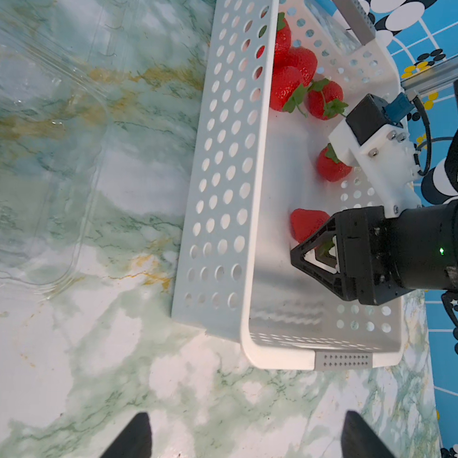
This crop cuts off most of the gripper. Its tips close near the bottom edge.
Compute the lateral displacement of the strawberry located at x=330, y=175 from the center of the fingertips.
[A] 99 millimeters to the left [B] 99 millimeters to the right
[B] 99 millimeters to the right
How much further along its pointing direction must the tool tip go to reach the level of the white perforated basket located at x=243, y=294?
[A] 370 millimeters [B] 123 millimeters [C] 70 millimeters [D] 213 millimeters
[C] 70 millimeters
How far forward until the jaws are level with the strawberry located at x=330, y=175?
[A] 193 millimeters [B] 281 millimeters
[B] 281 millimeters
